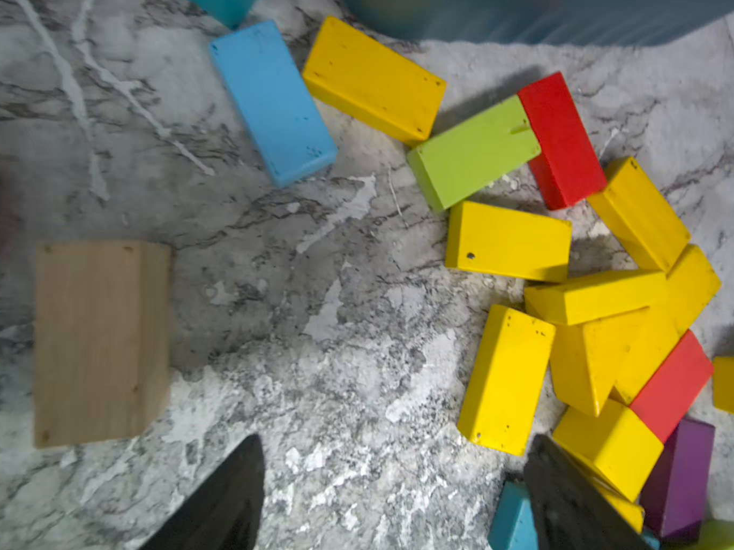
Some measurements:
> Which side edge of the frame is the red block seen at [566, 167] farthest from: left or right?
left
> Taking the top-left corner as the origin, which would have the maximum y pixel coordinate, the lime-green block seen at [459, 160] or the yellow block seen at [505, 386]?
the yellow block
